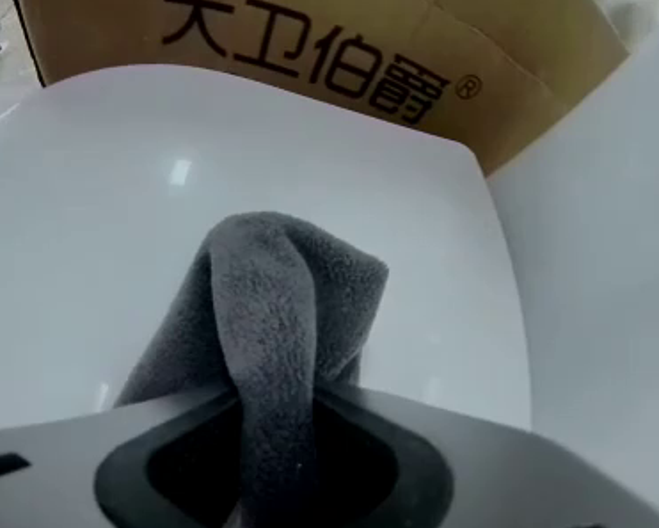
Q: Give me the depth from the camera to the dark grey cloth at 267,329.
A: approx. 9.1 cm
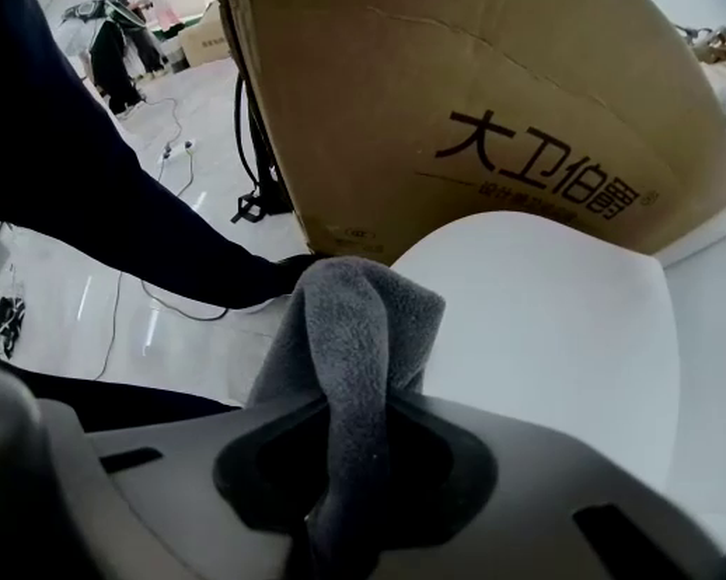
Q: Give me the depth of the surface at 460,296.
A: approx. 14.4 cm
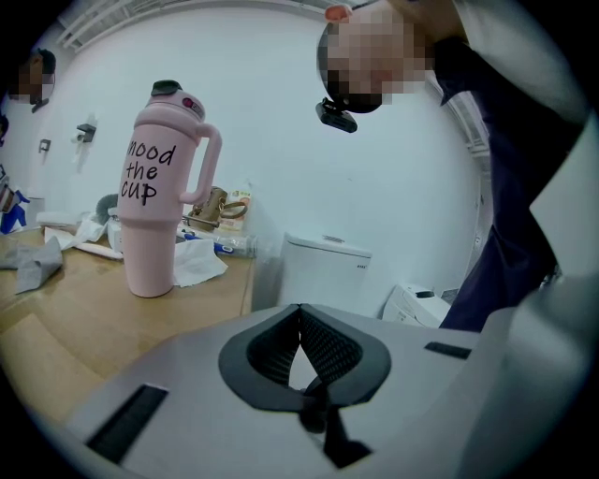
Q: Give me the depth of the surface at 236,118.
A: approx. 48.2 cm
